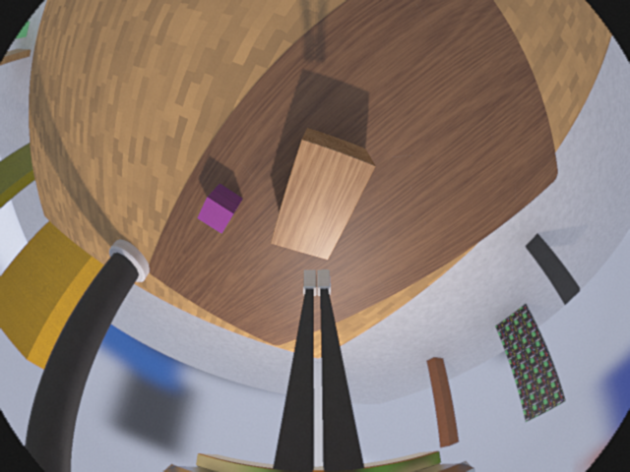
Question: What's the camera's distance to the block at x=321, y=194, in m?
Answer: 0.175

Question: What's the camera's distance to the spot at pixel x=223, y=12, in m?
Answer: 0.115

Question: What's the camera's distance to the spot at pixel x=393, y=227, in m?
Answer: 0.250

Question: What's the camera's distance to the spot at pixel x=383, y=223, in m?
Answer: 0.248

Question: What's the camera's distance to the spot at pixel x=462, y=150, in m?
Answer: 0.186

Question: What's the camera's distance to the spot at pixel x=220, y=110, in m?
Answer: 0.178

